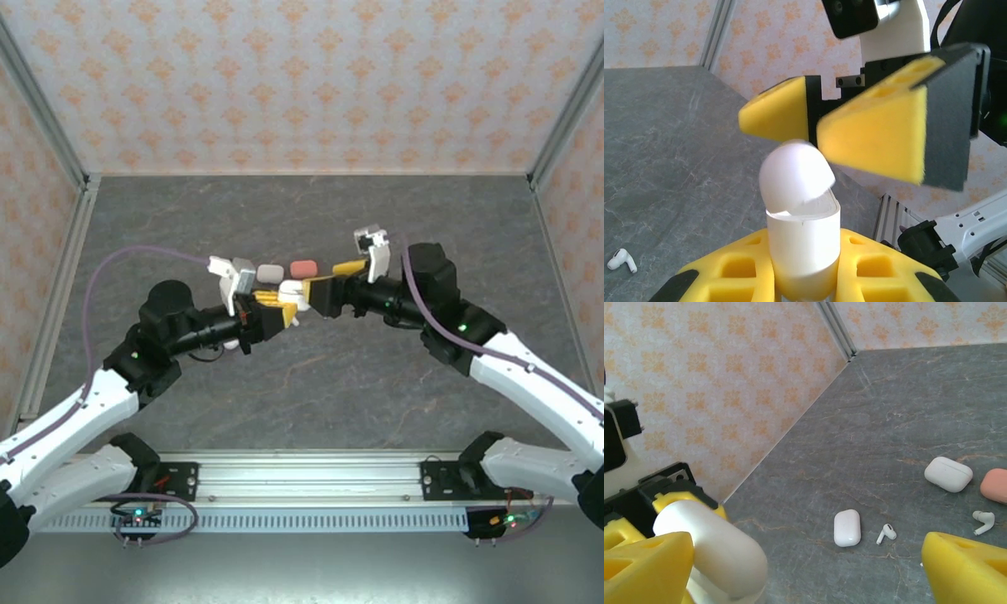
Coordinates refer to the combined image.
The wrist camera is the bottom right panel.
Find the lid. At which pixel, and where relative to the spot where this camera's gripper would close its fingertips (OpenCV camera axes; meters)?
(711,553), offset (-0.038, 0.005, 0.001)

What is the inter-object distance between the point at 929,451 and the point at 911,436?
0.050m

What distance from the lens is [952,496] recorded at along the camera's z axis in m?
0.349

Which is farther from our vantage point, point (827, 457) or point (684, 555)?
point (827, 457)

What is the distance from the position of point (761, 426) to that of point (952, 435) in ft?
1.734

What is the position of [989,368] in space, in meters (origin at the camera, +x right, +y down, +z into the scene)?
(0.340, -0.156, 0.456)

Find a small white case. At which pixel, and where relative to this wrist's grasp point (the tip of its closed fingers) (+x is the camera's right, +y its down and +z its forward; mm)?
(847, 527), offset (62, 87, 297)

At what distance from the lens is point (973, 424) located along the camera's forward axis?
400mm

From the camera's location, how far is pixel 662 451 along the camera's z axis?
2.062 feet

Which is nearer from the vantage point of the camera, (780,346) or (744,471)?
(780,346)

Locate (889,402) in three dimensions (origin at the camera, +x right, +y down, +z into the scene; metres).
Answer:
(0.183, -0.109, 0.551)

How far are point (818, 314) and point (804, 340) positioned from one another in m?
0.095

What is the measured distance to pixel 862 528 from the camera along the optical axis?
15.58 inches

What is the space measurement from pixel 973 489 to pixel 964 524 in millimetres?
53

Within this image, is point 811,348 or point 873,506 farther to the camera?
point 811,348

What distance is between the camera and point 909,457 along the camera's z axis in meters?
0.431

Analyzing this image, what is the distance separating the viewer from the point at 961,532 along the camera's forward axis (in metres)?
0.315

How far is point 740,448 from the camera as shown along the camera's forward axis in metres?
0.747

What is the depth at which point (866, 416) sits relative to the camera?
56.6 cm

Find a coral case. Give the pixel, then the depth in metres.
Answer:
(995,486), 0.308 metres
